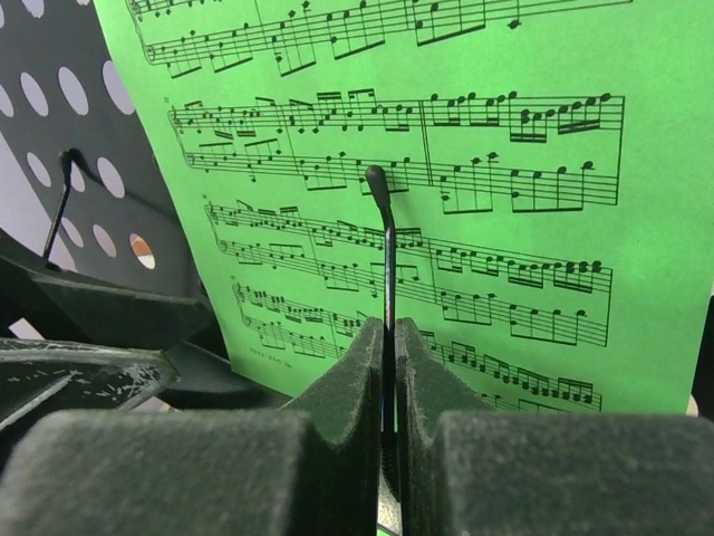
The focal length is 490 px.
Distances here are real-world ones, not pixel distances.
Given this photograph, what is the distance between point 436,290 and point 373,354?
62 mm

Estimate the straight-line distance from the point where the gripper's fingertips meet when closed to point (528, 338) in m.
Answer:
0.045

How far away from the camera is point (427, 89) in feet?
0.443

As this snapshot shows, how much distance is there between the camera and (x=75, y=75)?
0.809 ft

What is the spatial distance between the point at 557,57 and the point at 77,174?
28.1 cm

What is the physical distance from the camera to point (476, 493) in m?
0.031

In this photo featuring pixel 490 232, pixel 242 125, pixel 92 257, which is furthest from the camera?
pixel 92 257

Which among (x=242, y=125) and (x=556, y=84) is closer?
(x=556, y=84)

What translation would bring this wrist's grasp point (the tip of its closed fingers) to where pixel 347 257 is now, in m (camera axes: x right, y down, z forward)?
(-0.014, -0.022, 0.035)

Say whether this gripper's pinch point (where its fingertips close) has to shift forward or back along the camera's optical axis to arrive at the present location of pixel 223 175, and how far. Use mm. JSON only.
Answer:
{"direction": "forward", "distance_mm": 55}

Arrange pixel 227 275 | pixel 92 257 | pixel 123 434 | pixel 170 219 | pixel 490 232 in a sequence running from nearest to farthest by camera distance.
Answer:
pixel 123 434 → pixel 490 232 → pixel 227 275 → pixel 170 219 → pixel 92 257

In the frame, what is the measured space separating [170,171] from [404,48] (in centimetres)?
13.3

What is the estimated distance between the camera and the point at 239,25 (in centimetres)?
16.4

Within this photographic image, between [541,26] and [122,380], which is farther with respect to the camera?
[122,380]

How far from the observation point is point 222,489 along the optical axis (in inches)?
1.25

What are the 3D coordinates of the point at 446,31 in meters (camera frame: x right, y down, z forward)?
(0.023, -0.061, 0.124)

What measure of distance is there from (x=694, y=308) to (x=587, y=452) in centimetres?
11.1

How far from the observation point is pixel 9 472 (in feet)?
0.112

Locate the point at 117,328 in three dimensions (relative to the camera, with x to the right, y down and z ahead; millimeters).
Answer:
(-119, 30, 250)

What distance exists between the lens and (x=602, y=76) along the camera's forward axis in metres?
0.107

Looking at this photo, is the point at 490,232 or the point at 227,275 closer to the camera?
the point at 490,232

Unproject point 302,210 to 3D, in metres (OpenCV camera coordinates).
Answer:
(-0.020, -0.022, 0.187)

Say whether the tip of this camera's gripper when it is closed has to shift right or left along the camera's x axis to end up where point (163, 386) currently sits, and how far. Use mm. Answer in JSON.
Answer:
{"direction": "left", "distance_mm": 86}

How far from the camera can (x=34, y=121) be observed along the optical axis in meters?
0.294

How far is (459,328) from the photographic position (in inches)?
6.60

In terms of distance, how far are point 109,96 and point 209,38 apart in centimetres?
8.9
